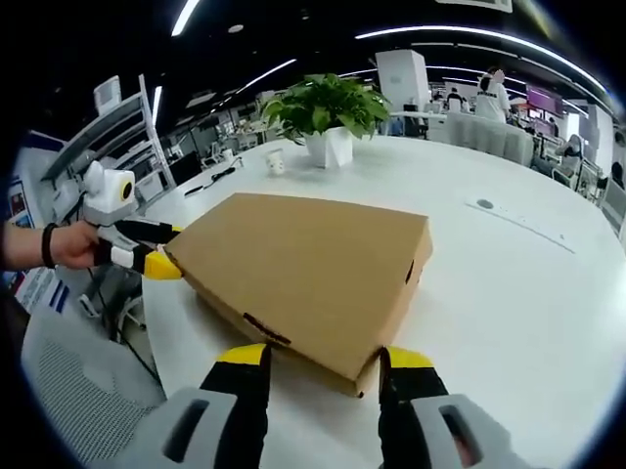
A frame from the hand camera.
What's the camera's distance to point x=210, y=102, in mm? 4288 mm or so.
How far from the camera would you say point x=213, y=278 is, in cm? It's 15.2 cm away.
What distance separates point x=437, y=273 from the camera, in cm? I'd estimate 23.1 cm.
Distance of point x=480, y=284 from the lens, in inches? About 7.8 in from the camera.
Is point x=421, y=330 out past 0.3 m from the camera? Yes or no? no
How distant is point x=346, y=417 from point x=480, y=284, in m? roughly 0.213 m
